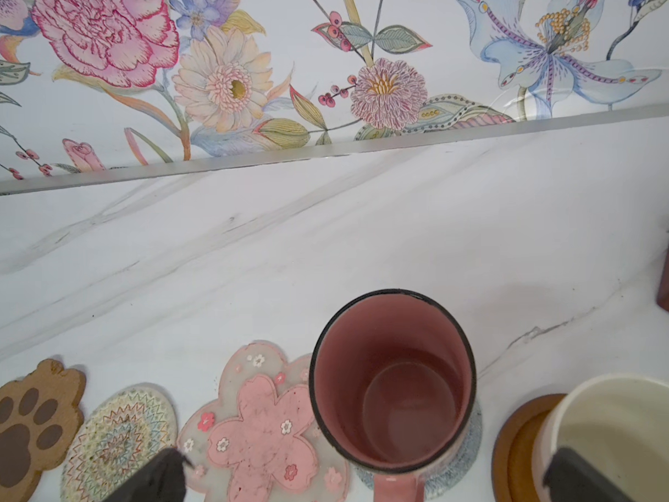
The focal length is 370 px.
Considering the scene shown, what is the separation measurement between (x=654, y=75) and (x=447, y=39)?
0.23m

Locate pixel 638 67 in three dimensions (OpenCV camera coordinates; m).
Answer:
(0.331, -0.186, 0.380)

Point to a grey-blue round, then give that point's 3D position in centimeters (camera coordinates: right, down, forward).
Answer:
[453,478], at (8.6, 15.2, 25.5)

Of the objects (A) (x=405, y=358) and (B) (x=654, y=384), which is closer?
(B) (x=654, y=384)

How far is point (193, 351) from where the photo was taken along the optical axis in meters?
0.37

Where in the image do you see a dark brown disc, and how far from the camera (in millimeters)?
(516,461), 245 millimeters

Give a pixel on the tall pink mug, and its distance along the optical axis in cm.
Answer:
(393, 381), 29.0 cm

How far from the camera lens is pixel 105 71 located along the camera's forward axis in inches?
18.10

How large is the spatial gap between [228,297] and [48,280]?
0.806 ft

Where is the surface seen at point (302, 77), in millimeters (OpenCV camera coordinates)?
(-36, -188, 437)

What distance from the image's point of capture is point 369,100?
448mm

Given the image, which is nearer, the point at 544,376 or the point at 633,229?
the point at 544,376

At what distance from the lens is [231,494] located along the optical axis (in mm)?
293

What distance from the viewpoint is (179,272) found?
1.387 feet

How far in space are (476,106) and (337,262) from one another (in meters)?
0.25

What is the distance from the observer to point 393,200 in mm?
398

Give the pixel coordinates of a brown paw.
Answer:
[18,437]

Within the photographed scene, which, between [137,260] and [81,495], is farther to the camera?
[137,260]

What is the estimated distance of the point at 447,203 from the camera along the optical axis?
379mm

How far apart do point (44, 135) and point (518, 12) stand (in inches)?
24.41

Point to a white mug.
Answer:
(659, 472)

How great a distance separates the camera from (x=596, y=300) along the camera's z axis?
29.2 centimetres
